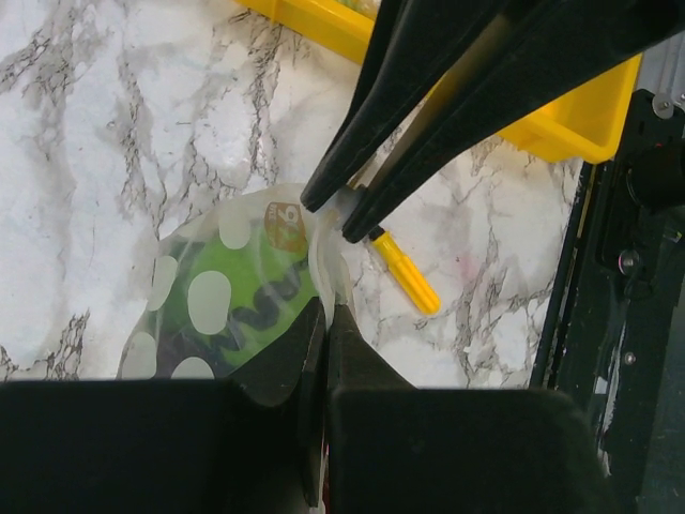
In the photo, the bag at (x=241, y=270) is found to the left of the gripper.
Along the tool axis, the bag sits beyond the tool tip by three centimetres.
